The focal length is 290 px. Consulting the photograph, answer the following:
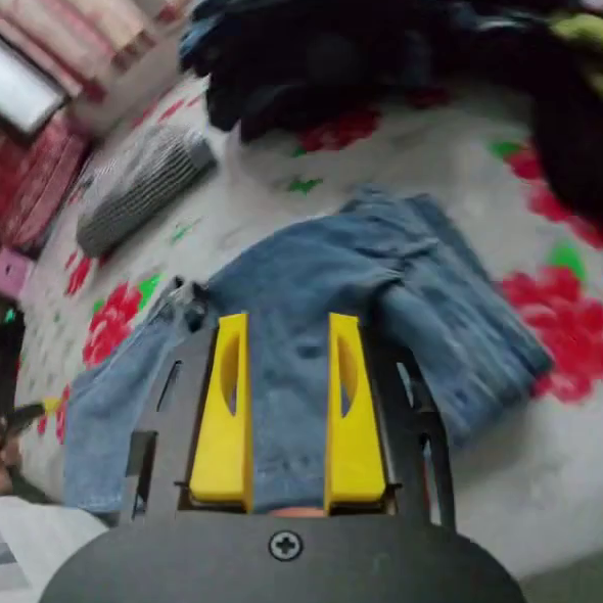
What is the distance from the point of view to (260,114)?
48.4 cm

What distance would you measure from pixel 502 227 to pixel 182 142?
594 millimetres

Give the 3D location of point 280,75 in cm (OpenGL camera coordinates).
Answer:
(-2.5, 38.3, -40.4)

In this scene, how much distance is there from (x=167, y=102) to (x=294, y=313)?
1.48 meters

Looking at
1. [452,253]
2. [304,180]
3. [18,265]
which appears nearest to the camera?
[452,253]

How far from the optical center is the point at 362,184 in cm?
37.1

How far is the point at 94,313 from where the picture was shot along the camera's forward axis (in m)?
0.55

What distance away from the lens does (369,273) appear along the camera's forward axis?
228 mm

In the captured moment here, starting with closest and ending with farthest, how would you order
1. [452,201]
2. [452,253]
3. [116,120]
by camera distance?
[452,253] → [452,201] → [116,120]

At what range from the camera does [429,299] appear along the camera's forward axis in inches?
8.08

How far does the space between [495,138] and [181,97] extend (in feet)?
4.23

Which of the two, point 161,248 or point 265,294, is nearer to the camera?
point 265,294

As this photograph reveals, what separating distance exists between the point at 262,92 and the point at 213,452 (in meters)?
0.56

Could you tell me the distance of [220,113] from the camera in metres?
0.49

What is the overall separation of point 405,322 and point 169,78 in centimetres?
202.4

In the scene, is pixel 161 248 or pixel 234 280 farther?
pixel 161 248

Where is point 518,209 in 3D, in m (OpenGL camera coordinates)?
(0.246, 0.107, -0.268)

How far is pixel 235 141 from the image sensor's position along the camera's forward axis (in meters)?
0.59

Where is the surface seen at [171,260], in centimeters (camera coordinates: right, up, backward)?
(-23.5, 7.8, -48.6)

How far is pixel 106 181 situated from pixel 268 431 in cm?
68.3

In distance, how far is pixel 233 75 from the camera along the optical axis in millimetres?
404

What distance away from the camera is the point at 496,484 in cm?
17.3

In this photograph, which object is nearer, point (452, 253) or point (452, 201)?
point (452, 253)
